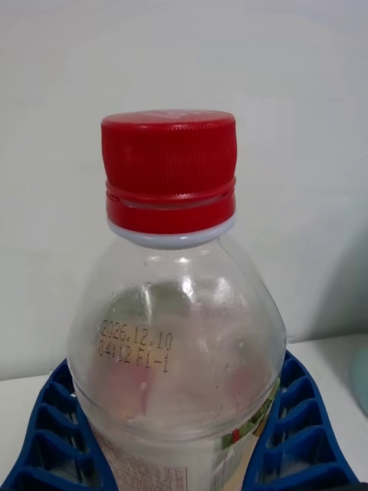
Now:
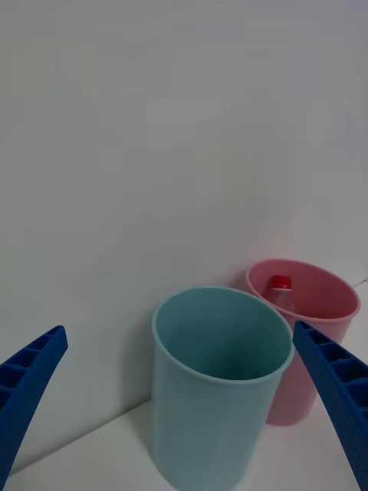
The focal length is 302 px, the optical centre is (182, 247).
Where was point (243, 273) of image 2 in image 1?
out of view
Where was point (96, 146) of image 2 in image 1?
out of view
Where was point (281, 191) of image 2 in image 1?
out of view
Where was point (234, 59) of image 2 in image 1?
out of view
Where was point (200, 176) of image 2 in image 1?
out of view
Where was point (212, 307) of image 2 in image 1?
out of view
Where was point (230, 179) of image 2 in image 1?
out of view
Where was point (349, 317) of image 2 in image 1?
out of view
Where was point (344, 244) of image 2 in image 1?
out of view
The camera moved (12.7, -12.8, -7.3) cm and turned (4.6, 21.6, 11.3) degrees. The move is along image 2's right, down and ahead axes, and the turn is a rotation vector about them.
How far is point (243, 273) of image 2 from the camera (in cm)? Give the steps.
Same point in image 1: out of view, so can't triangulate
Depth: about 51.7 cm
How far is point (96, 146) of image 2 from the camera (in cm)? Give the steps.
Same point in image 1: out of view, so can't triangulate
Depth: about 29.4 cm
